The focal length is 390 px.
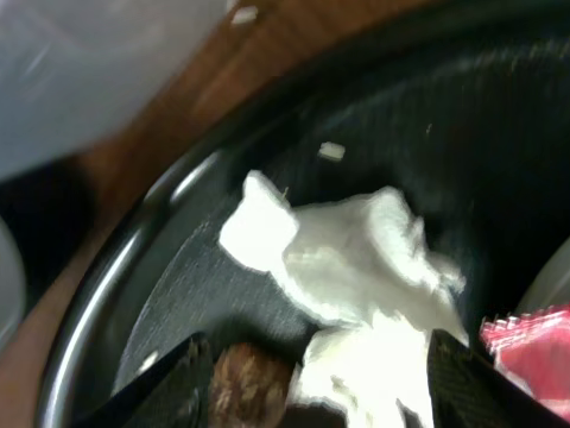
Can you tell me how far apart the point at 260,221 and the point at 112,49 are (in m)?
0.06

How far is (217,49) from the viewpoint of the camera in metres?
0.11

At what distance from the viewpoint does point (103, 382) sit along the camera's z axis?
0.432 feet

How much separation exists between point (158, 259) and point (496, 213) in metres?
0.11

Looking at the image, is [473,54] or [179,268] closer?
[473,54]

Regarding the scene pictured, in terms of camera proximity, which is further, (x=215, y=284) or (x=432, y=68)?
(x=215, y=284)

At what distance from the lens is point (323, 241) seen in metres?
0.11

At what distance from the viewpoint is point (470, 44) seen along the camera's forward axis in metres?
0.10

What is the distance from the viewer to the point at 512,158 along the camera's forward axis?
0.12 metres

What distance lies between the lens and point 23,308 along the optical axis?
13.5 centimetres

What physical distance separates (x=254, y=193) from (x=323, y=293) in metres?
0.03

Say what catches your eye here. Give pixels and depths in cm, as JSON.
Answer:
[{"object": "brown food scrap", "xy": [248, 375], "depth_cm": 12.5}]

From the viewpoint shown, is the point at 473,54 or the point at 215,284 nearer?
the point at 473,54

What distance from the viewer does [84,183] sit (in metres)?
0.12

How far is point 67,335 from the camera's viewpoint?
0.12 metres

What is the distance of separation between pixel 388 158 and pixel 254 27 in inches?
2.12

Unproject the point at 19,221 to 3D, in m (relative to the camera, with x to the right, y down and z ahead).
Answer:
(-0.082, 0.002, 0.127)

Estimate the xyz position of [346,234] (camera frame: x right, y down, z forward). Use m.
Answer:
(0.018, 0.006, 0.110)
